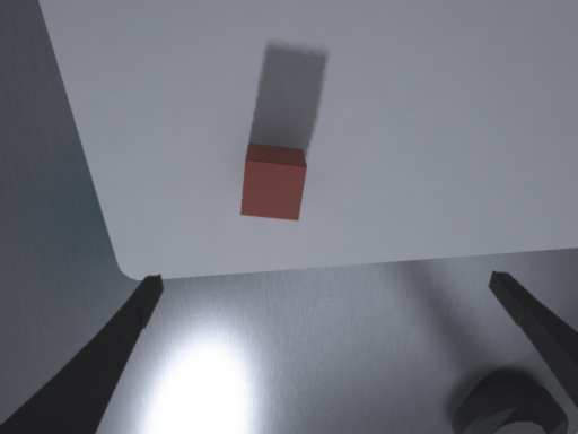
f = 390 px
For the cube, what's the left/right correction for the gripper? -> left 0.8 inches
For point (331,95), what's the left/right correction for the gripper? -> right 0.4 inches
For point (58,96), what's the left/right correction for the gripper? -> left 5.4 inches
For point (350,278), what's the left/right correction for the gripper? -> right 1.2 inches
What distance is the cube from the camera at? -> 8.0 inches
In the robot's wrist image, does the tool tip move up or down to aim at point (58,96)? -> up
What's the z-distance of point (58,96) from the camera? -> 8.3 inches
How far is point (350,278) from where the picture was taken? -> 10.7 inches
